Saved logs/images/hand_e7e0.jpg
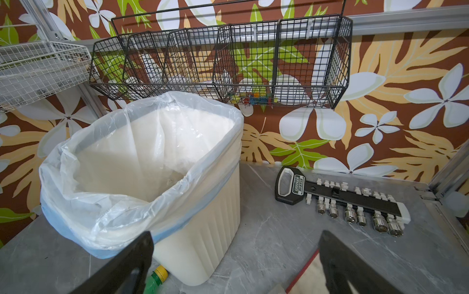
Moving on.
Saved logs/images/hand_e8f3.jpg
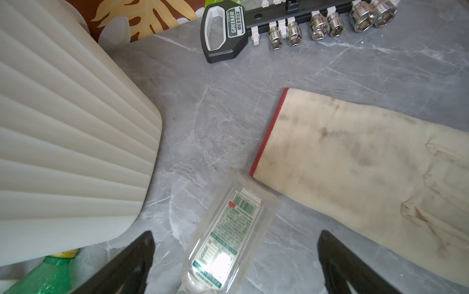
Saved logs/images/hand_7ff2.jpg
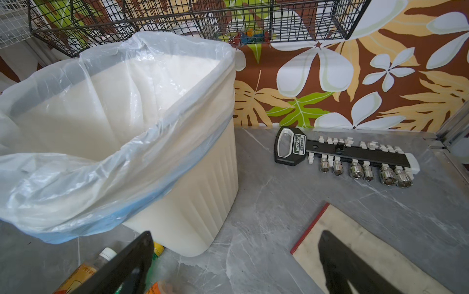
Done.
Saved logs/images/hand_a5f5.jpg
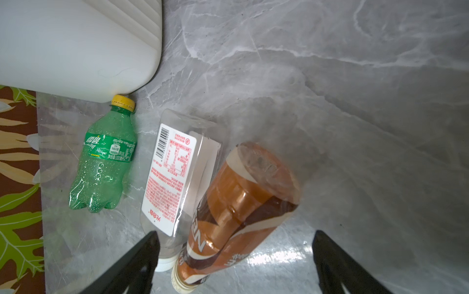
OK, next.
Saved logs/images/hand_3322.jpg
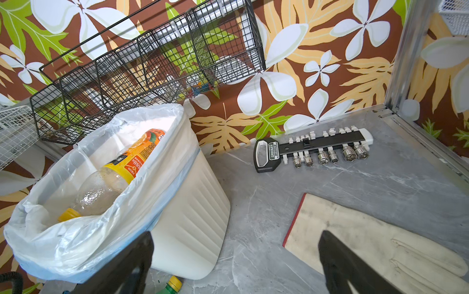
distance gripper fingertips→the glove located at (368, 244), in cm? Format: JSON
{"answer_cm": 33.2}

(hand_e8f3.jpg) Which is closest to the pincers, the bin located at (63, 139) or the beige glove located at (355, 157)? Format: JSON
{"answer": "bin"}

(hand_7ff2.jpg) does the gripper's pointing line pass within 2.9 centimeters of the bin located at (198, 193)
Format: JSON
{"answer": false}

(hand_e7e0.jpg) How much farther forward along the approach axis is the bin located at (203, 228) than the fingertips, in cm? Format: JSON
{"answer_cm": 10.8}

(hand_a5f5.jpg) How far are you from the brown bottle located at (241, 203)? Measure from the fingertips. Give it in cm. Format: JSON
{"answer_cm": 2.0}

